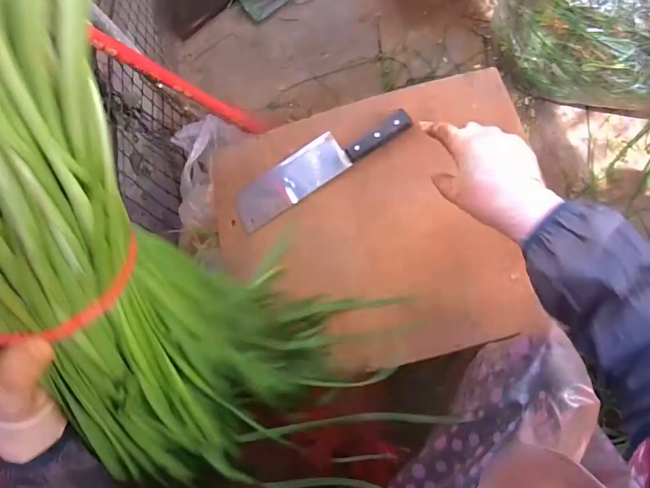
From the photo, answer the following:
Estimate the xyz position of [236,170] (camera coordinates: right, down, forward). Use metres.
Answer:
(-0.133, -0.108, 0.608)

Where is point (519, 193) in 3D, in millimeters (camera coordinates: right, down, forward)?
(141, -37, 282)

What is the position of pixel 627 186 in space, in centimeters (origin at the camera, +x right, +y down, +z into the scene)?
(59.1, -11.2, 66.3)

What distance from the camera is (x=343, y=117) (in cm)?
57.8

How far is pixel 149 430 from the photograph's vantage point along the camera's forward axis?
0.717 feet

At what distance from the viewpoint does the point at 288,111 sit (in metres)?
0.94

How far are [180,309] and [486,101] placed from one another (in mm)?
480

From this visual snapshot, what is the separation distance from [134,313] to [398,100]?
47.1cm

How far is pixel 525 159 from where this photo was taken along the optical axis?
0.32 metres

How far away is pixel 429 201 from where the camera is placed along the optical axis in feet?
1.71

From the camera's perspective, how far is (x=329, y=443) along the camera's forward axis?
70.9cm

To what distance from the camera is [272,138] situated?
60.2 cm

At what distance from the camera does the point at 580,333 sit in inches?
10.17

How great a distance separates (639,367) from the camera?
209mm
